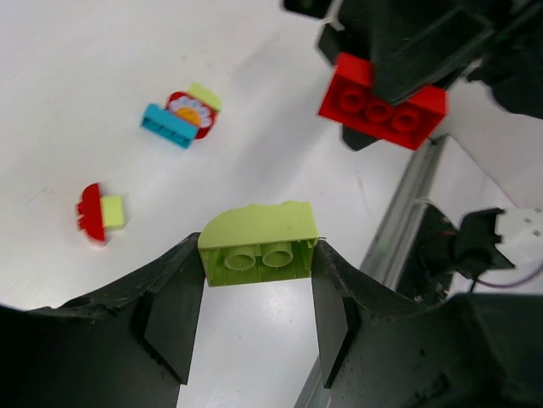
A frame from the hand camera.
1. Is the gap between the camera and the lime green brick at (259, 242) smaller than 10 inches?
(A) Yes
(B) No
A
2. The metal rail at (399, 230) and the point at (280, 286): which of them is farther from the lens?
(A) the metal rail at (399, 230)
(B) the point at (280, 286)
A
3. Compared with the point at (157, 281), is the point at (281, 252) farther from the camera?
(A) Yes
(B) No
A
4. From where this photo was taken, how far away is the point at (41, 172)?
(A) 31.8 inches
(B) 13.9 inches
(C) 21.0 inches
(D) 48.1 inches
B
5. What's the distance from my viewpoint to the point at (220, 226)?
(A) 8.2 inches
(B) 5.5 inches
B
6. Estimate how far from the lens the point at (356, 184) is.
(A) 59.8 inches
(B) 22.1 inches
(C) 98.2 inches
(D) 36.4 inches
B
